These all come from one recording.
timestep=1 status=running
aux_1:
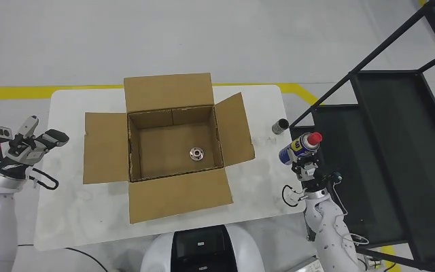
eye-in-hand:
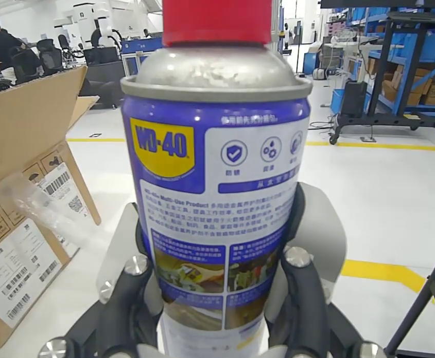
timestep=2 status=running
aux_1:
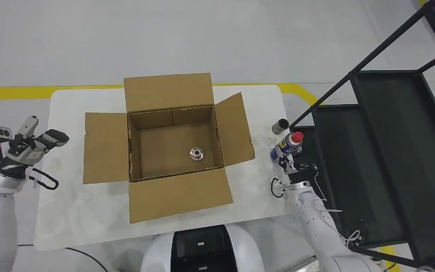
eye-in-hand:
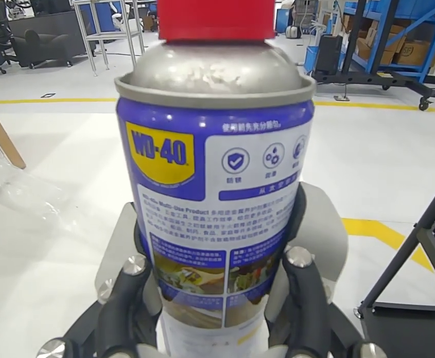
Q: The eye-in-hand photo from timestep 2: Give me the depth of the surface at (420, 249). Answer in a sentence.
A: The camera depth at the surface at (420, 249) is 0.99 m.
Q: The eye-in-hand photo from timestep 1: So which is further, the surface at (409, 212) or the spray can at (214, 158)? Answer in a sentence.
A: Of the two, the surface at (409, 212) and the spray can at (214, 158), the farther is the surface at (409, 212).
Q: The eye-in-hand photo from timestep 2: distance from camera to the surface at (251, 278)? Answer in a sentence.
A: The camera's distance to the surface at (251, 278) comes out to 0.09 m.
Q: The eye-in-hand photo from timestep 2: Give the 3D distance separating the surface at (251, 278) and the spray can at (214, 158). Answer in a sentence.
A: Going straight from the surface at (251, 278) to the spray can at (214, 158) covers 0.05 m.
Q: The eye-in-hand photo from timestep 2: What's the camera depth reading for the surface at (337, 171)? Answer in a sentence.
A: The surface at (337, 171) sits 1.45 m from the camera.
